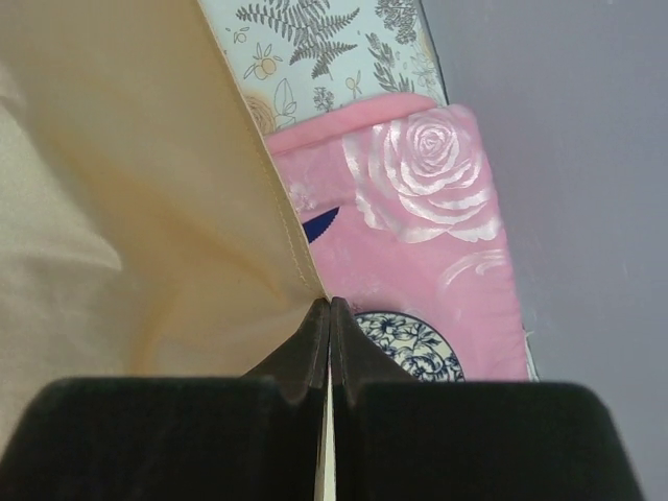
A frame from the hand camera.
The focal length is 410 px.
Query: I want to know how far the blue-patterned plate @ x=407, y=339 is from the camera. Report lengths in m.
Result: Roughly 0.340 meters
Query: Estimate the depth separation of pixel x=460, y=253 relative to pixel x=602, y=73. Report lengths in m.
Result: Roughly 0.073 meters
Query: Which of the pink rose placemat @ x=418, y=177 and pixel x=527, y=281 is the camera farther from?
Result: Pixel x=527, y=281
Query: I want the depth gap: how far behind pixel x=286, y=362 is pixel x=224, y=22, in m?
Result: Roughly 0.182 meters
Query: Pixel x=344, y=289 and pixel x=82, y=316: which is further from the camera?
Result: Pixel x=344, y=289
